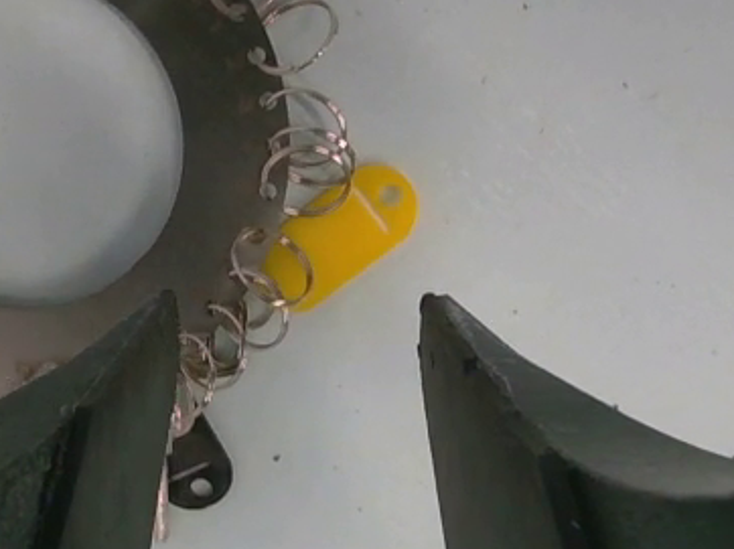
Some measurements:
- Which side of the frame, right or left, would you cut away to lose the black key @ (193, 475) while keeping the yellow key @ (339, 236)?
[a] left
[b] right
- [a]
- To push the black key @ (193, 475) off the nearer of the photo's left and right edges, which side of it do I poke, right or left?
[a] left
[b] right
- [b]
